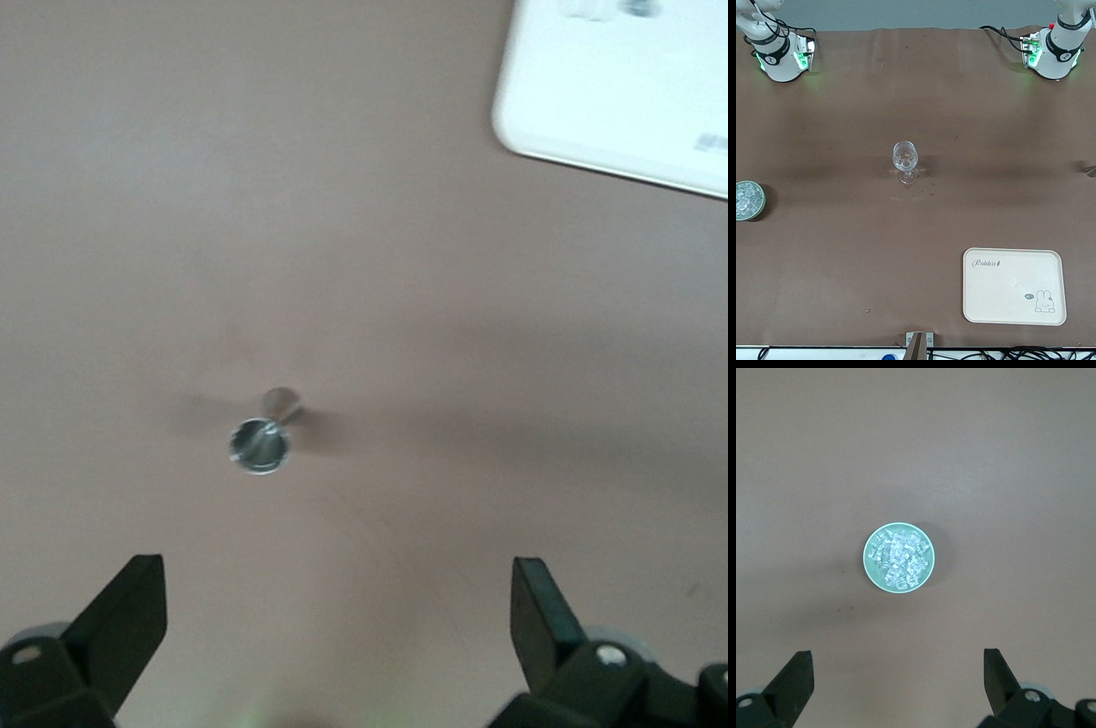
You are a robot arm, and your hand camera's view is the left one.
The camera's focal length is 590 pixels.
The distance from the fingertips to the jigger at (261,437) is 335 millimeters.
